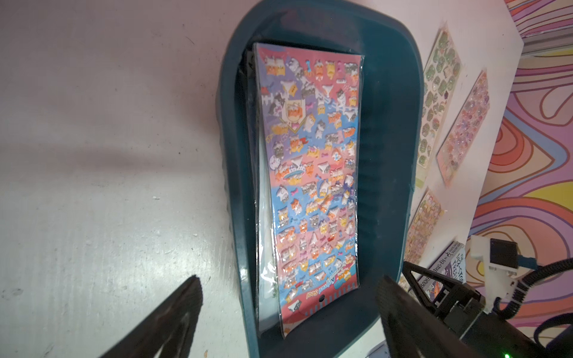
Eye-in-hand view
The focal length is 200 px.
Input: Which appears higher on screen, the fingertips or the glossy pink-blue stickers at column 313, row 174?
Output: the glossy pink-blue stickers at column 313, row 174
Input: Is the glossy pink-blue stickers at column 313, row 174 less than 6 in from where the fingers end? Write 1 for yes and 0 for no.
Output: 1
